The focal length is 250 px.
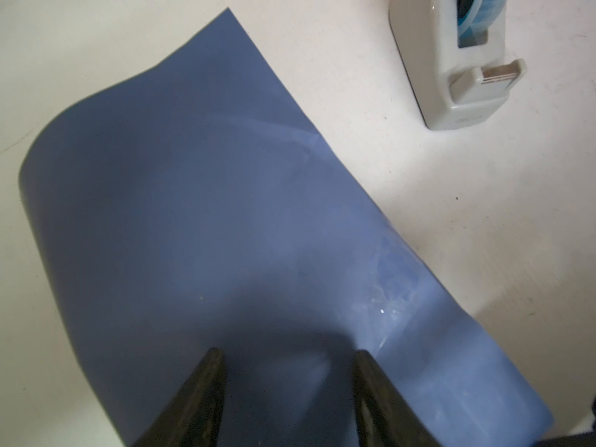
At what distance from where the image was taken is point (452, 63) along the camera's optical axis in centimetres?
17.1

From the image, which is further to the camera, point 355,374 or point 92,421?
point 92,421

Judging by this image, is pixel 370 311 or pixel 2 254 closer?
pixel 370 311

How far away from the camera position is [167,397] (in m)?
0.11

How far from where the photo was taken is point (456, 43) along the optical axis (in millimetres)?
171

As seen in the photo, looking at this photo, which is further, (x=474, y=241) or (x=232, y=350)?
(x=474, y=241)

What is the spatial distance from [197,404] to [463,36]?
0.24 m

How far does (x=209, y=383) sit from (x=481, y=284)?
0.19 m

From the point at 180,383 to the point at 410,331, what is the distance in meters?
0.10

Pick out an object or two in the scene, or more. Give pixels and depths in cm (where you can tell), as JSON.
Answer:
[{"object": "tape dispenser", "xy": [471, 104], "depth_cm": 17.4}, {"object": "paper", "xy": [204, 201]}]

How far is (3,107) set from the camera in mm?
193

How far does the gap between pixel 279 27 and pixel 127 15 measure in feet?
0.45

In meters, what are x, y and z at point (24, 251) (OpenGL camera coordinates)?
(-0.199, -0.019, -0.172)

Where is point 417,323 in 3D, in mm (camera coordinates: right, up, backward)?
(51, -41, -110)

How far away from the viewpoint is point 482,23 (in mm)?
168

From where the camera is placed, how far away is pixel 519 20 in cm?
22.3

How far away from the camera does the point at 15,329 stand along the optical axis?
163mm

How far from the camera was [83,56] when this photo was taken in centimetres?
20.5
